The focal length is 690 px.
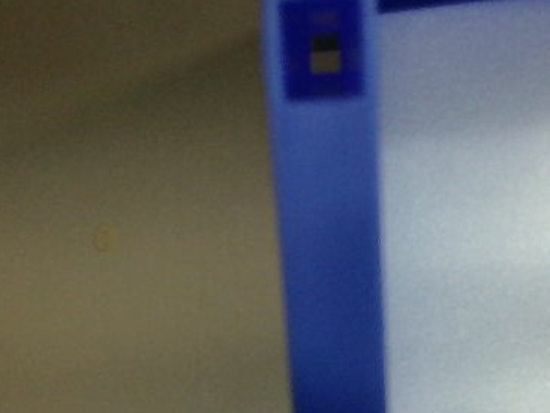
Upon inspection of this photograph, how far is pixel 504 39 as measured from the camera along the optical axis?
0.661 ft

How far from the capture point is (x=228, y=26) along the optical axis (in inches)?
8.13

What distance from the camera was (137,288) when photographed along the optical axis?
0.22 m

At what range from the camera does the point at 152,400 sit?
0.23 meters

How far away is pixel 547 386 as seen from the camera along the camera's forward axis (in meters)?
0.22

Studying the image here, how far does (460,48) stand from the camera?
20.3 cm

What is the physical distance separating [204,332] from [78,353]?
0.04m

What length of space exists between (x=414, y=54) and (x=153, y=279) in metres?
0.11

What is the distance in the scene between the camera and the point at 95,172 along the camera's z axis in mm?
218

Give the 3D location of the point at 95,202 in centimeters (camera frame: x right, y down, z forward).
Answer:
(-5.7, -0.1, 22.0)

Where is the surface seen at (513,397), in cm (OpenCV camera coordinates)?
(7.6, 6.1, 21.9)

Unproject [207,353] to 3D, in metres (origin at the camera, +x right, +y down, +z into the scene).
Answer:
(-0.022, 0.049, 0.226)

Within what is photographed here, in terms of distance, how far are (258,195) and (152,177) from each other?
34 mm

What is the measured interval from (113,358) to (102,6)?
112 millimetres

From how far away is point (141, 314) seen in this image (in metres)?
0.23

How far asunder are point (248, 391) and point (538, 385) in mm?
93

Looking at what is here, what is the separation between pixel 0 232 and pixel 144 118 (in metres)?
0.06

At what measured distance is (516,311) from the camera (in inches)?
8.42
